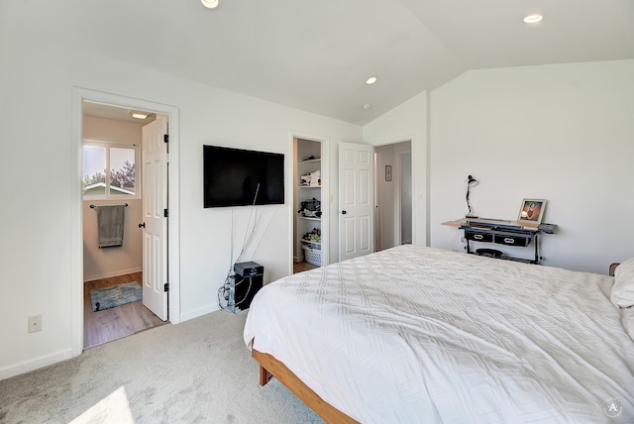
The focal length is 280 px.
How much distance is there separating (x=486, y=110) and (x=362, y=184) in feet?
6.39

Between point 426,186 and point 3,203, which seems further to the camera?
point 426,186

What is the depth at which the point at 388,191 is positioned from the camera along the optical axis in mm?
5887

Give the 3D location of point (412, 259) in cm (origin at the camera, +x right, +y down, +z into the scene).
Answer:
(78, 39, 231)

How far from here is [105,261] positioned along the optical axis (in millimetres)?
4227

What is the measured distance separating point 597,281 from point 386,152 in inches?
173

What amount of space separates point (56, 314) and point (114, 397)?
910 millimetres

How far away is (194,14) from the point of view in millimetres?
2041

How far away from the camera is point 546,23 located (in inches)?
90.0

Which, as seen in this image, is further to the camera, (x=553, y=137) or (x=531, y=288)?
(x=553, y=137)

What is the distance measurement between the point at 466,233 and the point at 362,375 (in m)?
2.80

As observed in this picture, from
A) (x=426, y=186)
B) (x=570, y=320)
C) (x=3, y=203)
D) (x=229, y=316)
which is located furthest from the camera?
(x=426, y=186)

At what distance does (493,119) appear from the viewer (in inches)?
138

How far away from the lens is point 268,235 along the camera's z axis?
3549 mm

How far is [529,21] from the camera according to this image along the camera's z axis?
228 cm

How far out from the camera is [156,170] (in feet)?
9.59

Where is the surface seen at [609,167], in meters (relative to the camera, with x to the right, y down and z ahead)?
(2.94, -0.44, 2.83)

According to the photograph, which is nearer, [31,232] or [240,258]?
[31,232]

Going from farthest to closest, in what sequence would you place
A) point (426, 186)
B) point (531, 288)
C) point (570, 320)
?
point (426, 186) → point (531, 288) → point (570, 320)

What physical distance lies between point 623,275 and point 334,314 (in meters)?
1.55

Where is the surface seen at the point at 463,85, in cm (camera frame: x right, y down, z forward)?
(193, -166, 372)

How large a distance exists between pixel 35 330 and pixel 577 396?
10.1 feet

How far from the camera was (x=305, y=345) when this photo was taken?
4.53ft
